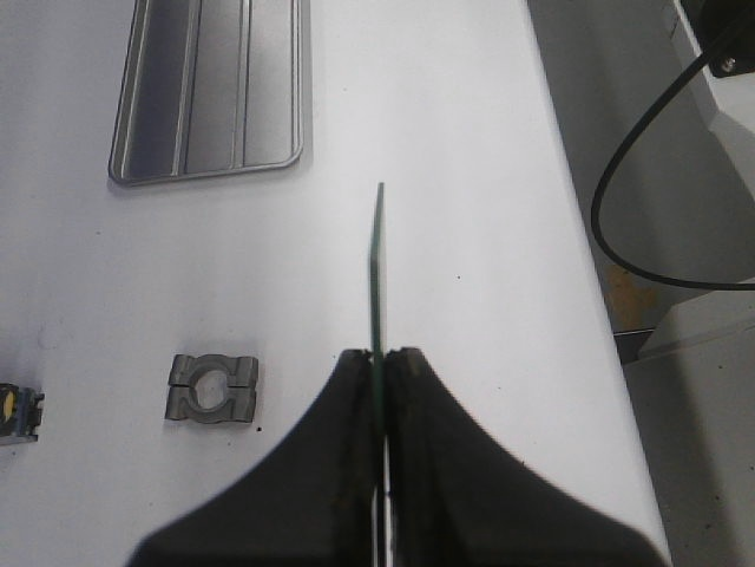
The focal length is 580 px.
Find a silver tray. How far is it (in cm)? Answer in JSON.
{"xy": [210, 105], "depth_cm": 44.5}
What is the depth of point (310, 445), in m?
0.08
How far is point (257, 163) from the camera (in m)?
0.42
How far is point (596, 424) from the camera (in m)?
0.32
